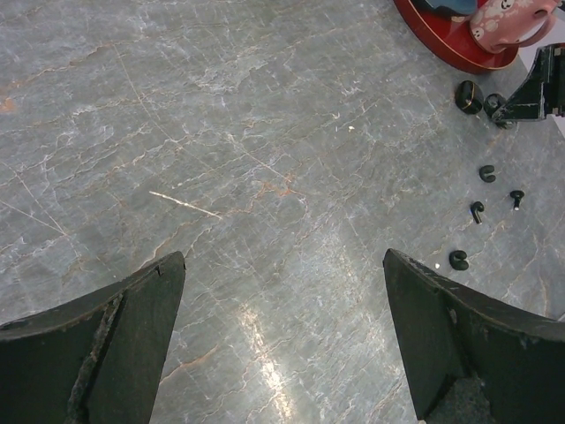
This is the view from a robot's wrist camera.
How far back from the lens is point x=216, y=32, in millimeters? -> roughly 396 mm
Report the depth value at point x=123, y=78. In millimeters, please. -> roughly 334 mm
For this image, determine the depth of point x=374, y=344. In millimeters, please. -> roughly 362 mm
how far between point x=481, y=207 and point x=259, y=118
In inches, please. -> roughly 13.1 in
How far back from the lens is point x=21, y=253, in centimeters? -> roughly 26.1 cm
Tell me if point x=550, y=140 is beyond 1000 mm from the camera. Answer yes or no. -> no
